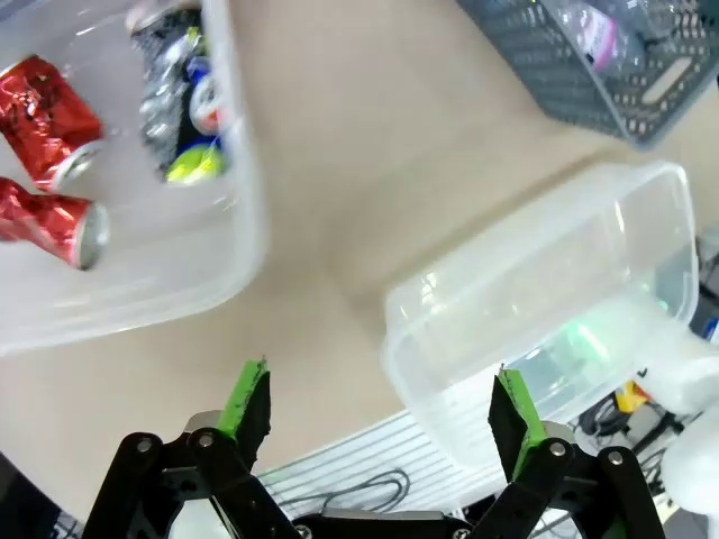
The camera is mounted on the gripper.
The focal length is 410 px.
What is the distance between the camera and the surface at column 219, row 301? Tell me briefly. -> Roughly 37.8 centimeters from the viewpoint.
Please estimate how far the surface at column 133, row 317 lies from the surface at column 219, row 301. Tell me briefly. -> roughly 9.9 centimeters
Find how much deeper the surface at column 188, row 284 is than the surface at column 137, row 75 in this image. Tell me briefly. -> The surface at column 188, row 284 is farther by 8.1 centimeters.
depth from camera for the surface at column 695, row 145
Tell me briefly. -> Maybe 37.6 centimeters.
